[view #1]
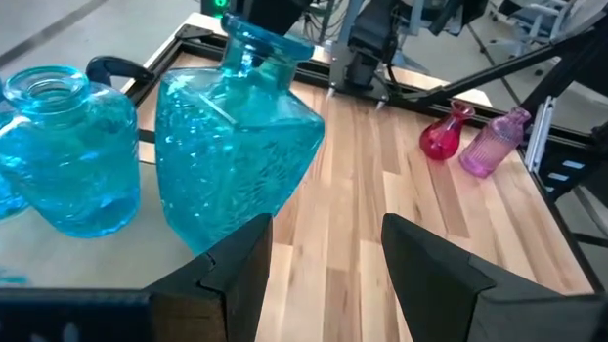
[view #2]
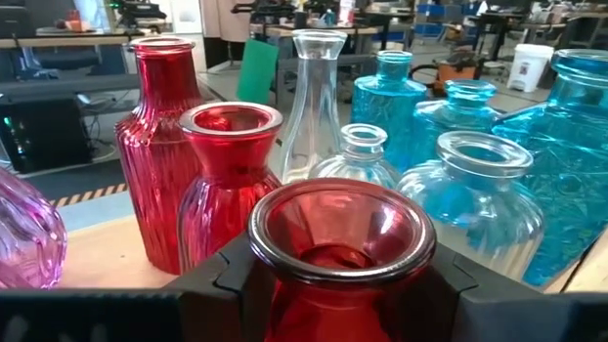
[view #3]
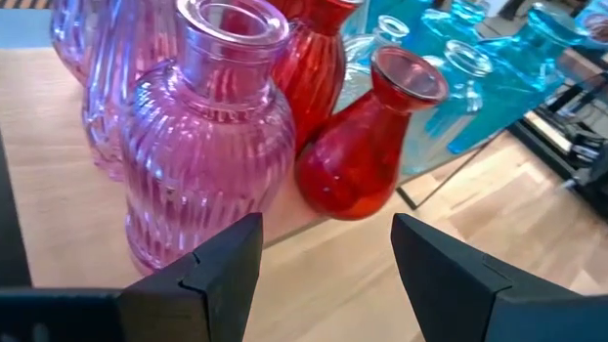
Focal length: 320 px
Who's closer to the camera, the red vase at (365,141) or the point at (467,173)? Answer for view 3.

red vase at (365,141)

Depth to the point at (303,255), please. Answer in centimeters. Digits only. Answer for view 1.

39.2

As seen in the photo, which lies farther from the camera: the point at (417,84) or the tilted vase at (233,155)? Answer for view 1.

point at (417,84)

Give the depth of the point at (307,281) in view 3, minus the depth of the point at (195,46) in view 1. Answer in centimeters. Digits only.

-29.6

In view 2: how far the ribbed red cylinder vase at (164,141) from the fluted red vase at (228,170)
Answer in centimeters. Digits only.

5.2

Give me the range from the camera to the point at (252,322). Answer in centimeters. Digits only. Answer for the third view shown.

29.2

